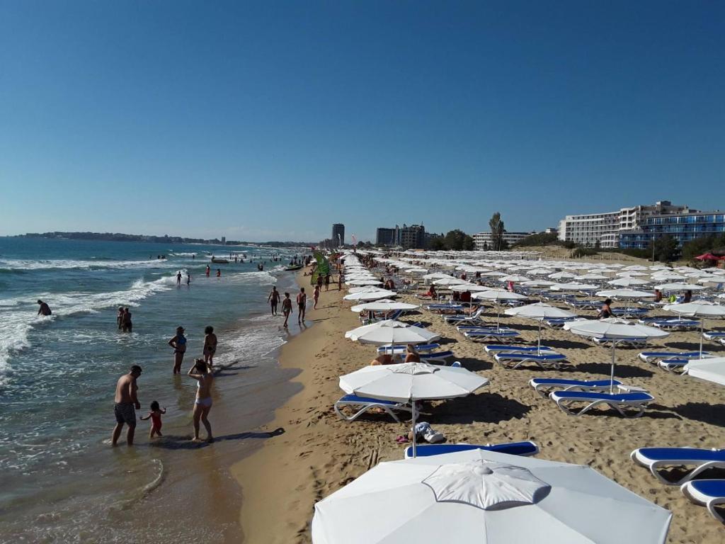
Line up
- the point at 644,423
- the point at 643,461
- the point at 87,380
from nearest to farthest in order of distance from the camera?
1. the point at 643,461
2. the point at 644,423
3. the point at 87,380

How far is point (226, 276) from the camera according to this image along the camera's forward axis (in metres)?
45.5

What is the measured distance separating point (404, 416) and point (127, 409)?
417 cm

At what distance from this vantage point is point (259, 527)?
4805 millimetres

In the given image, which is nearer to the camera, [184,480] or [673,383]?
[184,480]

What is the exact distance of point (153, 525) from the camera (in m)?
4.87

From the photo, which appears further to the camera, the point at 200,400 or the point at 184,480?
the point at 200,400

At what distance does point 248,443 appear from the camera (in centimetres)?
698

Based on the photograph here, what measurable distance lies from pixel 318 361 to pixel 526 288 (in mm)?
16193

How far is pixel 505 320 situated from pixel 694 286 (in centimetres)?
757

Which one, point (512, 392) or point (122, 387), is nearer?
point (122, 387)

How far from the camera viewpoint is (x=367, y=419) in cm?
720

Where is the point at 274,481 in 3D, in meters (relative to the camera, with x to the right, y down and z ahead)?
(-1.10, 2.62, 5.75)

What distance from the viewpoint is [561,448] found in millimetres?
5867

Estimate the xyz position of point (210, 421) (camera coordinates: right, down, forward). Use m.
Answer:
(-2.66, 2.61, 8.04)

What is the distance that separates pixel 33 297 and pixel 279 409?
24518 millimetres

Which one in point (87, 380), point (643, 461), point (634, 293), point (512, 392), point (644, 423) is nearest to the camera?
point (643, 461)

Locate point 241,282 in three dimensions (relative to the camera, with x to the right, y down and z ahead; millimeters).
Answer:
(-10020, 847, 37906)

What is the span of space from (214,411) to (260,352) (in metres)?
4.91

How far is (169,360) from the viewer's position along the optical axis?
1207 cm

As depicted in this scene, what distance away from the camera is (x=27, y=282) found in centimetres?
3516

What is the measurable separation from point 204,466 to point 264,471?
877 mm

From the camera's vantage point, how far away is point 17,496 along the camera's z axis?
5.47 meters
